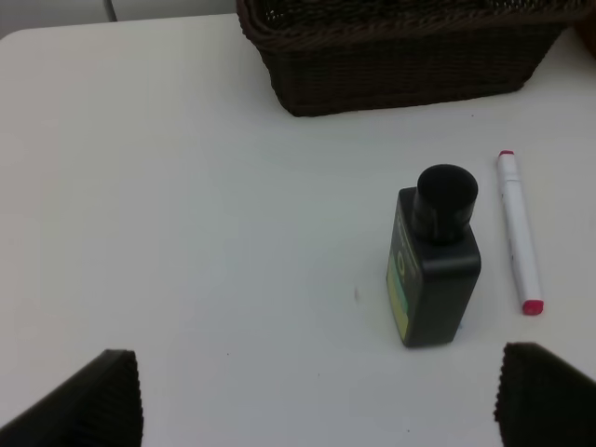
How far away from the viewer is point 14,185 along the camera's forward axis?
522mm

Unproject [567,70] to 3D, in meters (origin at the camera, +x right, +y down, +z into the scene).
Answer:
(0.271, -0.153, 0.572)

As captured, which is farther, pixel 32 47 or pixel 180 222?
pixel 32 47

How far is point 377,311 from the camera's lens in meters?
0.427

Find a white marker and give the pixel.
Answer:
(519, 233)

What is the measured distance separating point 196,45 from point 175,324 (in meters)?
0.339

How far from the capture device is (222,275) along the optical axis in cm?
45.3

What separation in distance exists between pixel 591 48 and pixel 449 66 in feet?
0.600

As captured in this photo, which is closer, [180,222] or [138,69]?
[180,222]

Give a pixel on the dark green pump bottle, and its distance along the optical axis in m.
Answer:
(433, 270), 0.326 m

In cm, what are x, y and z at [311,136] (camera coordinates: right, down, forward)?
(1.4, -8.3, 53.9)

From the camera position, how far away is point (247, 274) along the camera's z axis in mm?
453

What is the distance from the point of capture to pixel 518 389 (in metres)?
0.106

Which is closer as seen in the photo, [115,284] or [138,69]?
[115,284]

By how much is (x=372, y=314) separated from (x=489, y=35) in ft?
0.842

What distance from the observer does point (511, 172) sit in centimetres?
48.6

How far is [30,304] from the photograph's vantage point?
1.467 ft

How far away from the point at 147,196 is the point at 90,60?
0.214 metres

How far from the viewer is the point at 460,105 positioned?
55.1 centimetres
